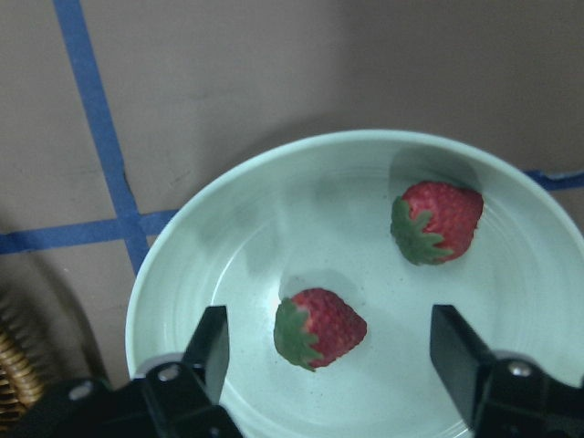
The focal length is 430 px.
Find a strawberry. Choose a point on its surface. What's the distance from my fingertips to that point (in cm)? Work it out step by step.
Where the fingertips would meet: at (330, 321), depth ≈ 15.9 cm
Strawberry: at (317, 328), depth ≈ 16.9 cm
Ahead = object depth - fingertip depth = 16.9 - 15.9 = 1.0 cm
Right of the fingertips ≈ -0.4 cm
Down from the fingertips ≈ 0.5 cm
Straight-line distance = √(ahead² + right² + down²) = √(1.0² + (-0.4)² + 0.5²) = 1.2 cm
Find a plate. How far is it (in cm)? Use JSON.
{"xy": [295, 219], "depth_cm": 17.6}
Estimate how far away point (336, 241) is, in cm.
18.1
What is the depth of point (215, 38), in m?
0.158
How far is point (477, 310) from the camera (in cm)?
19.3
